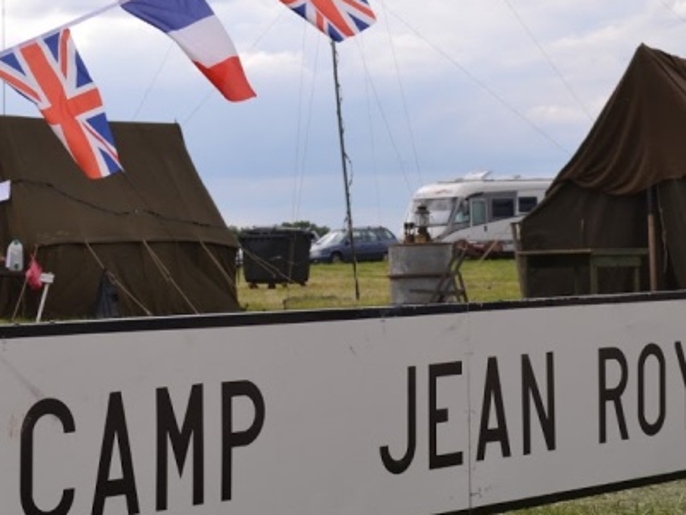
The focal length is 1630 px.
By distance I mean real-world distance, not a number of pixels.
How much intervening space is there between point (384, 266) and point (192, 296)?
2412 cm

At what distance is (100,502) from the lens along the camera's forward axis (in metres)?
3.81

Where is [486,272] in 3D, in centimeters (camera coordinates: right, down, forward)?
(302, 32, 3438)

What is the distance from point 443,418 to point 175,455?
3.26 ft

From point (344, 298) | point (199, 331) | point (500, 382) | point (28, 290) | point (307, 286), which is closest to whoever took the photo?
point (199, 331)

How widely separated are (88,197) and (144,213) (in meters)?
0.81

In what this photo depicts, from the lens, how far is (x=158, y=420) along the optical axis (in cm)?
389

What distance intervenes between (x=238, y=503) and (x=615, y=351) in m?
1.56

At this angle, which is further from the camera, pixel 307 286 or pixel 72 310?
pixel 307 286

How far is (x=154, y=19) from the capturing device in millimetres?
6067

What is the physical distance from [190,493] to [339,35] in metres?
3.33

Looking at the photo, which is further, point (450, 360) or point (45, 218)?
point (45, 218)

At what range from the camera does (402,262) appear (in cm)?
2030

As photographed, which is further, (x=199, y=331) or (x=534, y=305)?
(x=534, y=305)

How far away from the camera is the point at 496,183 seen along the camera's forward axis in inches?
1737

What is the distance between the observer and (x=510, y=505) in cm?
483

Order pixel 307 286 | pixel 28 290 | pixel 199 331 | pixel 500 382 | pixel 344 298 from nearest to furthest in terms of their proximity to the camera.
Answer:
pixel 199 331
pixel 500 382
pixel 28 290
pixel 344 298
pixel 307 286

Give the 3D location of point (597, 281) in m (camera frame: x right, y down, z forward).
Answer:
(2.81, 0.26, 18.00)

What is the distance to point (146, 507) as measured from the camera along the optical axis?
3.90 meters

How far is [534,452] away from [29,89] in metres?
2.14

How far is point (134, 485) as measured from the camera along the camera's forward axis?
152 inches

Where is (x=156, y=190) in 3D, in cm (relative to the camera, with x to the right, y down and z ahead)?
(-260, -93, 2275)

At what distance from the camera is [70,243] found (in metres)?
21.5
